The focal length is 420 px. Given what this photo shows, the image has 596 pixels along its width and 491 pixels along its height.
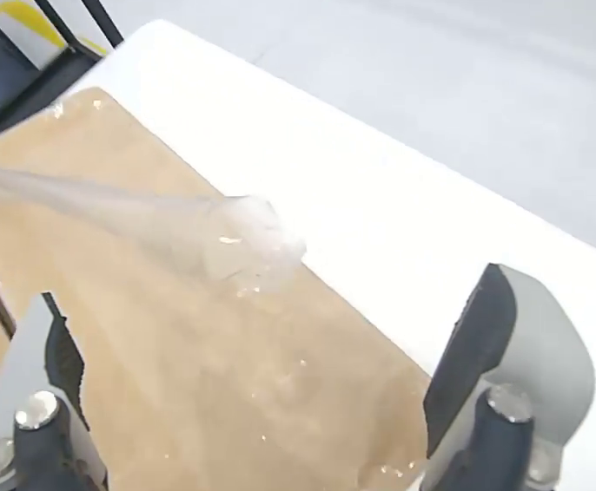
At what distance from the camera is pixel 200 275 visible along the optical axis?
19.7 cm

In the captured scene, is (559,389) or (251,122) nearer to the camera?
(559,389)

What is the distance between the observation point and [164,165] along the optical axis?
0.777 feet

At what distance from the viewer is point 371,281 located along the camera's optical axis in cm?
35.2

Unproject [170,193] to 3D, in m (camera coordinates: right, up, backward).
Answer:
(-0.071, 0.025, -0.226)

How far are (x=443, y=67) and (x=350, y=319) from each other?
120.7 cm

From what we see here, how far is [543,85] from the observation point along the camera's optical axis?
1103mm

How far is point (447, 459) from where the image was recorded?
74mm

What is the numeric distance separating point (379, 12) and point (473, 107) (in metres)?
0.488

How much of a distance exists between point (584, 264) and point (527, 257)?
0.131 ft

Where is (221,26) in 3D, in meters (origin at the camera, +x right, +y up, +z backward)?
(-0.278, 0.759, -1.457)

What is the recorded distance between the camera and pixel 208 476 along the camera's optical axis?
0.494ft

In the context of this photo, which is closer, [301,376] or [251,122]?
[301,376]

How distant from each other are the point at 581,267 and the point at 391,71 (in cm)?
103.7

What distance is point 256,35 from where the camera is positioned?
1.400 metres

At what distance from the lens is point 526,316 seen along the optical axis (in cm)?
8.2

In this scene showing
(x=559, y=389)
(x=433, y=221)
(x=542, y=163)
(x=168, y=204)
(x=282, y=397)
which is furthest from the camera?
(x=542, y=163)

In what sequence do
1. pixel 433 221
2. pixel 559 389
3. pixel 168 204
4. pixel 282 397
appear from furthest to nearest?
1. pixel 433 221
2. pixel 168 204
3. pixel 282 397
4. pixel 559 389

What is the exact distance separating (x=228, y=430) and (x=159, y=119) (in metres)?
0.426

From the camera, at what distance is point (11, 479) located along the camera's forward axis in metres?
0.072

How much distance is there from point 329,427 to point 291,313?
48 mm

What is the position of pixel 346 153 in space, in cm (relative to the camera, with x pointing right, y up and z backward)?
(4.4, 8.5, -41.3)
